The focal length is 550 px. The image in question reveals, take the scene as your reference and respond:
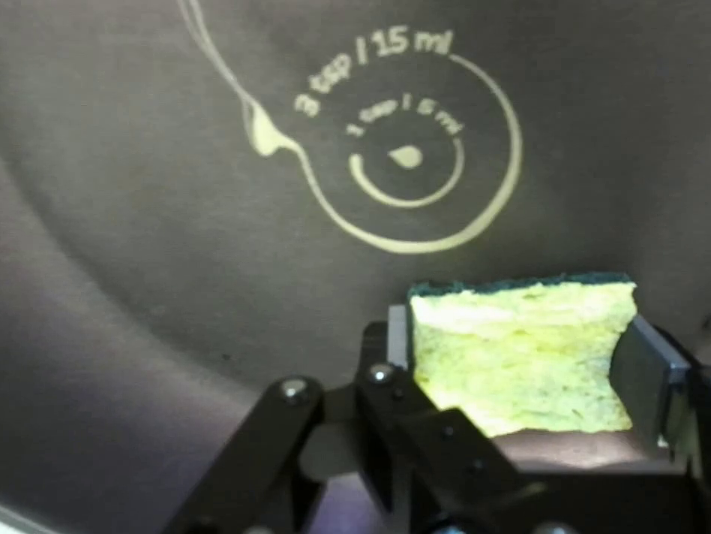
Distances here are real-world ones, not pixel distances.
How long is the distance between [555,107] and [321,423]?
3.61 inches

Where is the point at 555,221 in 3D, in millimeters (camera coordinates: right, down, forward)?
(56, -13, 149)

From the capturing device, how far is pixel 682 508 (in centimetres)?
8.2

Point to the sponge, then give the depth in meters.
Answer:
(525, 357), 0.154 meters

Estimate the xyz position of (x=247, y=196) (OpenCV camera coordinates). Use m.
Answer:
(-0.030, -0.020, 0.159)

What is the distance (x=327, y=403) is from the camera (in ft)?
0.384

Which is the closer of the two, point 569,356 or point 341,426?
point 341,426

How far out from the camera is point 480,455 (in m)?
0.088

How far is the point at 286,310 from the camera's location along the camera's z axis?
17.9 cm

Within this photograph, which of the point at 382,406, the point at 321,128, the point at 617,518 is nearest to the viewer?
the point at 617,518

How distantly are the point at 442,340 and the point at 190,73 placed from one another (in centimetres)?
9.5

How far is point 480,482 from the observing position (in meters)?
0.082

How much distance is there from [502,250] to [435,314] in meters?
0.028

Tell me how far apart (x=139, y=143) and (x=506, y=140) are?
0.098 metres

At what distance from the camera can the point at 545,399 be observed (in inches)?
6.15

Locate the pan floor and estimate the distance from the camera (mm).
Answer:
(151, 224), 169 mm

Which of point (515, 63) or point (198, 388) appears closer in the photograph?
point (515, 63)

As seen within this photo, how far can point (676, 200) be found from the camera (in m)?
0.141

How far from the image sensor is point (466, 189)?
148 millimetres
